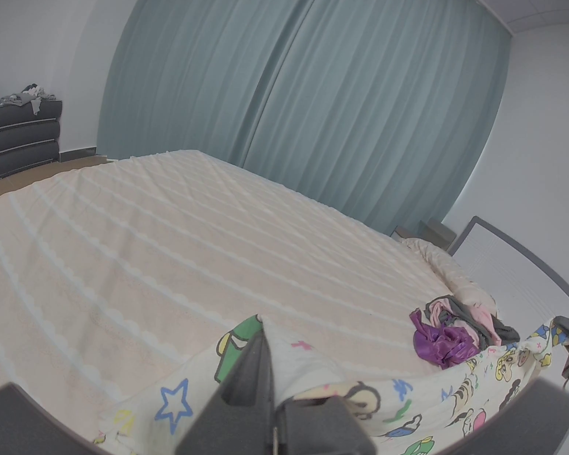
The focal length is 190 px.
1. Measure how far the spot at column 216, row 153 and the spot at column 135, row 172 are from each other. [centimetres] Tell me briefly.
I'd say 85.1 cm.
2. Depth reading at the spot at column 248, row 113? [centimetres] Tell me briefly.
Looks like 117.8 cm.
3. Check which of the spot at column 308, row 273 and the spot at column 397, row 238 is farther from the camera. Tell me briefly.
The spot at column 397, row 238 lies farther out.
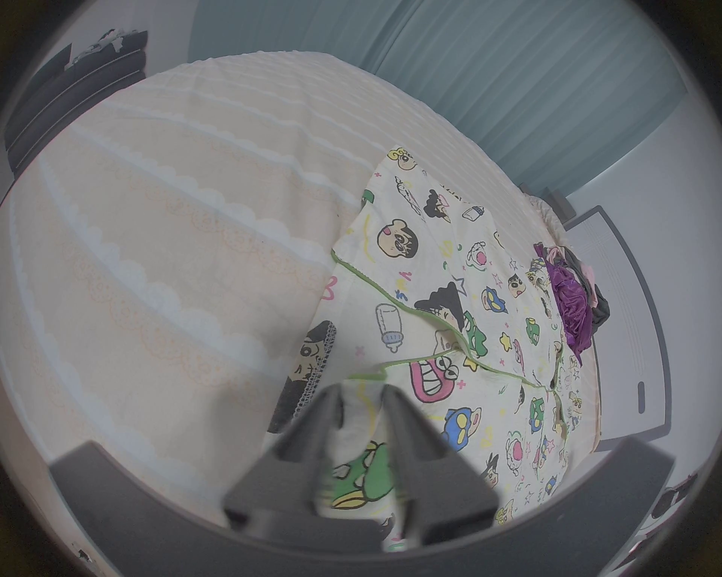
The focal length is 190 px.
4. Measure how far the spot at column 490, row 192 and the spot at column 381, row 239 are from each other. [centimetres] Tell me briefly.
I'd say 49.7 cm.
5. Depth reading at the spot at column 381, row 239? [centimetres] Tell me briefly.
Looks like 16.3 cm.
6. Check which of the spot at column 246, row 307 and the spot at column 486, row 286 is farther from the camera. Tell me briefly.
The spot at column 486, row 286 lies farther out.
